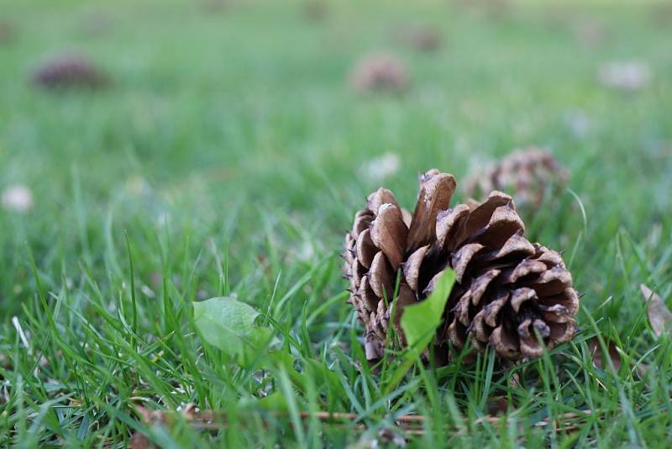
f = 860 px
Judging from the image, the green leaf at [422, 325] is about 4 centimetres long.
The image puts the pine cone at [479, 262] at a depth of 29 centimetres.
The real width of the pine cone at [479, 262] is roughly 6 centimetres.
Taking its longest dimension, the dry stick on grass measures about 14 centimetres.
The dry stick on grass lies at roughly 27 centimetres from the camera.
